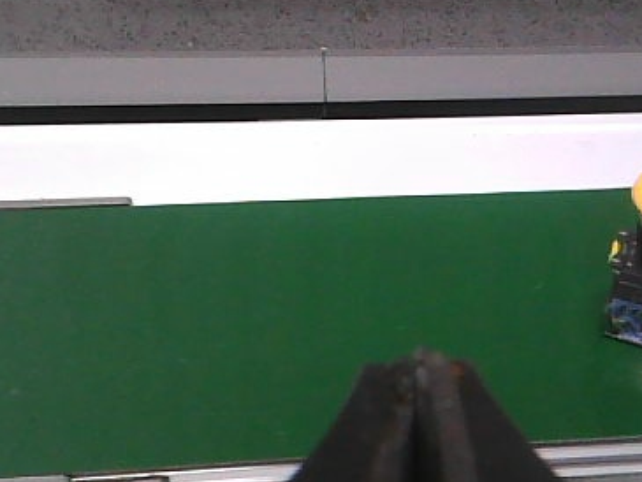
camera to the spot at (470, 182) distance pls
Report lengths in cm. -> 54.7 cm
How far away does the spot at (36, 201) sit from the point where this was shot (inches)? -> 17.1 in
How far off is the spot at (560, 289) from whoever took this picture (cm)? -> 38.1 cm
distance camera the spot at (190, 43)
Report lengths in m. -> 0.559 m
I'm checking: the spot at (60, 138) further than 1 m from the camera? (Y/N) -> N
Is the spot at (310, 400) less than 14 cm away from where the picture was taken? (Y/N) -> N
